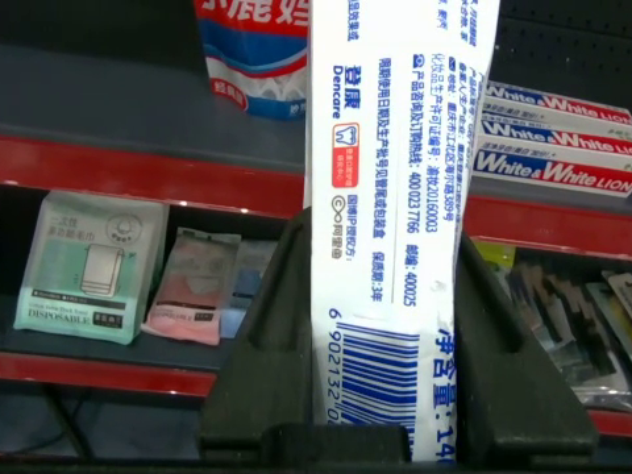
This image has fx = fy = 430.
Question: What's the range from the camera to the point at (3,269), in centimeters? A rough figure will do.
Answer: 75 cm

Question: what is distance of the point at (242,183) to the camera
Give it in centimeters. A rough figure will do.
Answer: 36 cm

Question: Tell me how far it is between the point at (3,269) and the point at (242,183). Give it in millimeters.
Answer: 615 mm

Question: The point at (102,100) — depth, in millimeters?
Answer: 398 mm

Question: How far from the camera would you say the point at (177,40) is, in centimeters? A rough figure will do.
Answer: 50 cm

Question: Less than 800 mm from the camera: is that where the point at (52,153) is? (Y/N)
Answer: Y

